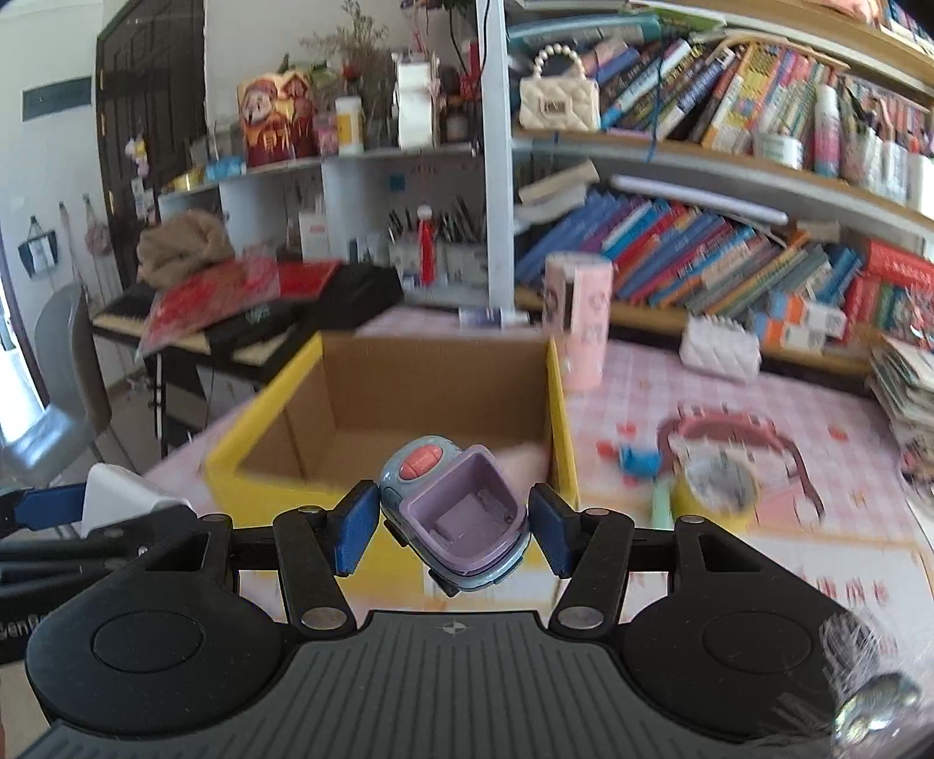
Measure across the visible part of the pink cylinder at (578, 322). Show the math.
Real span ≈ 8.1 cm
Endpoints: (542, 320), (608, 325)
Apparent span = sqrt((608 - 542)^2 + (325 - 320)^2) = 66 px
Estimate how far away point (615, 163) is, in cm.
65.0
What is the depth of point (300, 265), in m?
0.873
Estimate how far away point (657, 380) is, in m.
0.557
